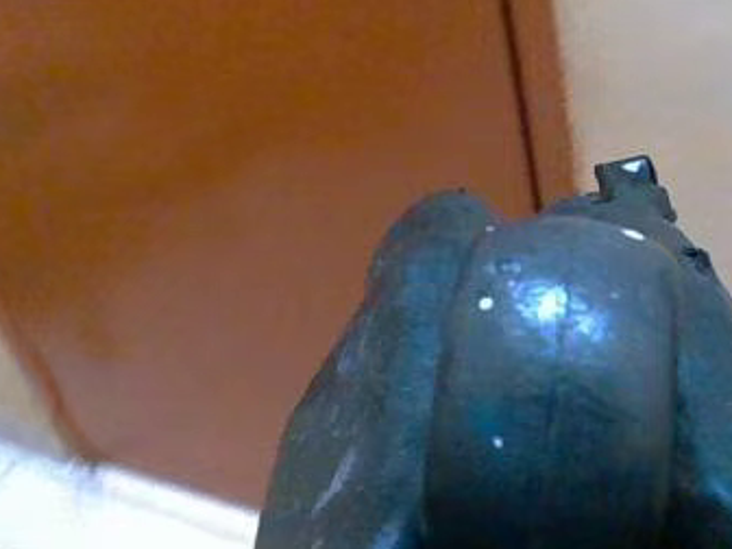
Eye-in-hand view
Tell me the distance from the viewpoint to the spot at pixel 696,386. (in m) Return JSON.
=> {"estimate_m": 0.062}
Looking at this photo, what's the depth of the spot at pixel 713,371? (in m) Return JSON.
=> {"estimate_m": 0.063}
What's the range from the camera to the spot at pixel 547,105? (in m) Return JSON.
=> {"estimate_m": 0.571}
